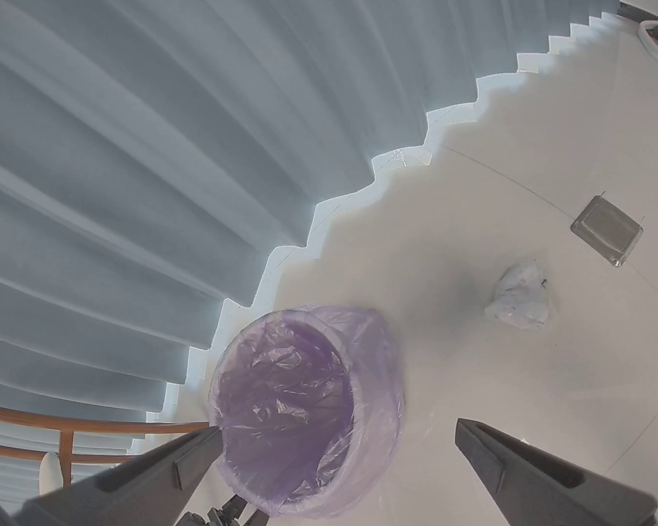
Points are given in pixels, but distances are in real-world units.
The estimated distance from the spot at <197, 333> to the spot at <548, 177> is 93.8cm.
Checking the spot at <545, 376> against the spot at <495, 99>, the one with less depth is the spot at <545, 376>.
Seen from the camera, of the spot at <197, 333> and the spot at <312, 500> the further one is the spot at <197, 333>.
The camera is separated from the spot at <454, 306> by 42.0cm.
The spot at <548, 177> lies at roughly 42.2cm from the camera.
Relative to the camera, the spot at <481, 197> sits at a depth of 48.9cm.
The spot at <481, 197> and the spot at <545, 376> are 37.1cm apart.
